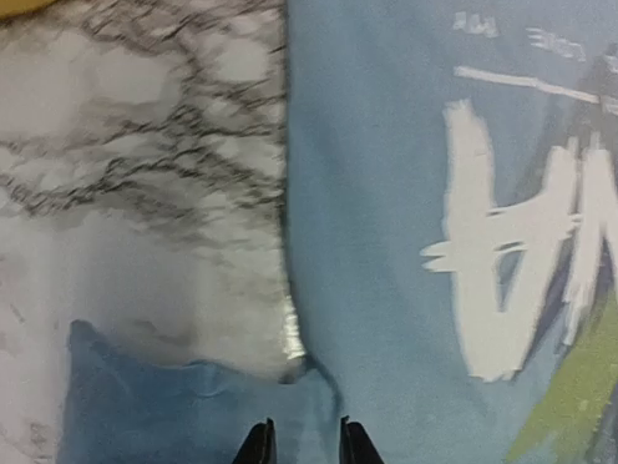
Estimate depth: point 487,297. Tell me briefly. Answer: Seen from the camera, point 487,297 lies at a depth of 161mm.
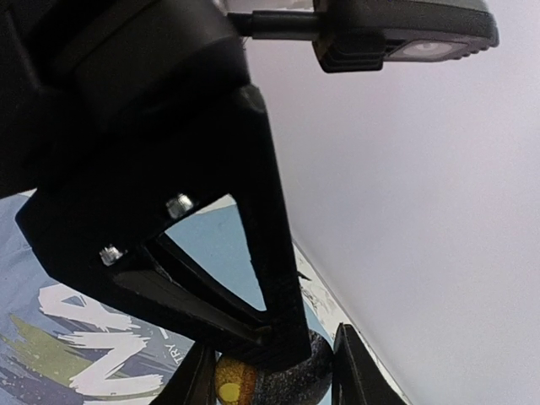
Estimate depth: point 214,377. Tell me briefly. Answer: Seen from the camera, point 214,377 lies at a depth of 65mm.
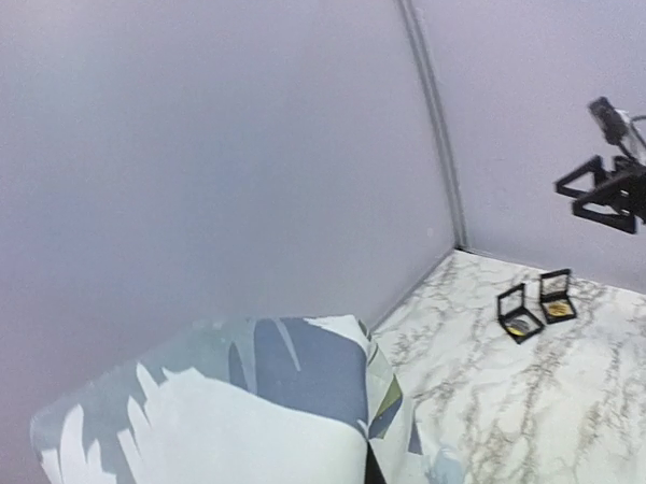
Estimate depth: point 486,357. Tell me briefly. Answer: Seen from the camera, point 486,357 lies at a depth of 615mm.
